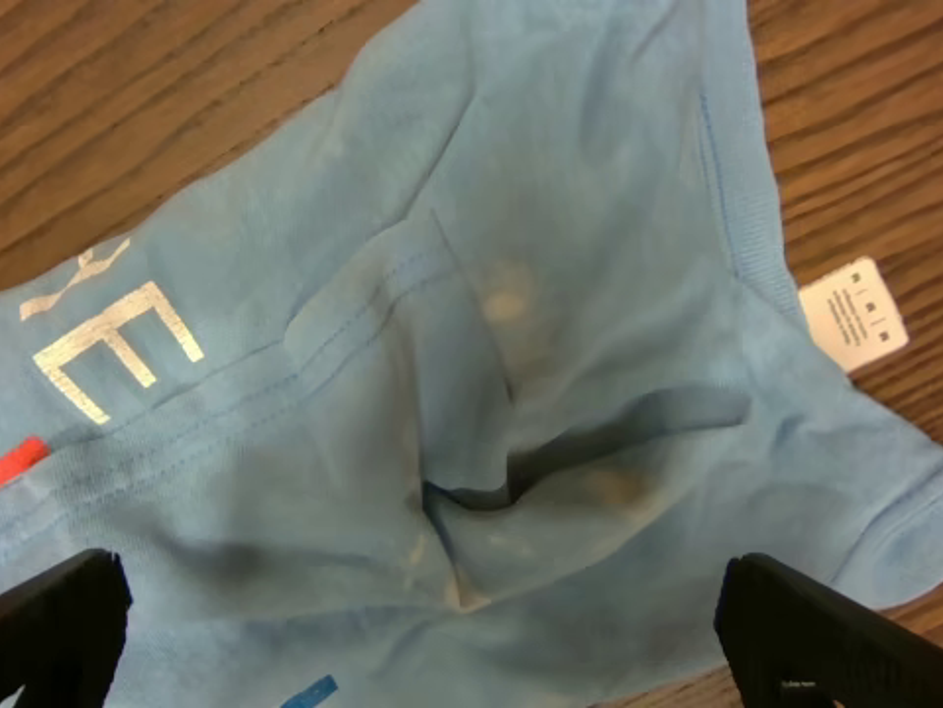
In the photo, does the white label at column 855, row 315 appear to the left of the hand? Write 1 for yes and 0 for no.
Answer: 0
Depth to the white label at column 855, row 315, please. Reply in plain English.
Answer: 170 mm or so.
